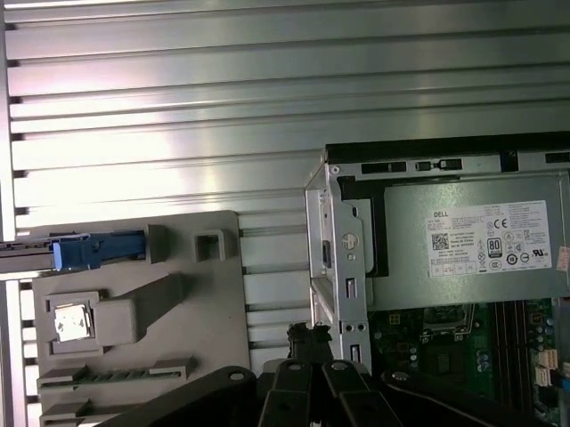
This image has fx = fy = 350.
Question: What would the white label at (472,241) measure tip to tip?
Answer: ~3.0 in

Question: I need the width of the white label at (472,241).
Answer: ~1.7 in

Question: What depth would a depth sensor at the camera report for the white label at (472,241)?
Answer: ~8.5 in

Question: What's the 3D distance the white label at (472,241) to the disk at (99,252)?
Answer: ~9.8 in

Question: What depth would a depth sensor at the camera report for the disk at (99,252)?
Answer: ~9.7 in

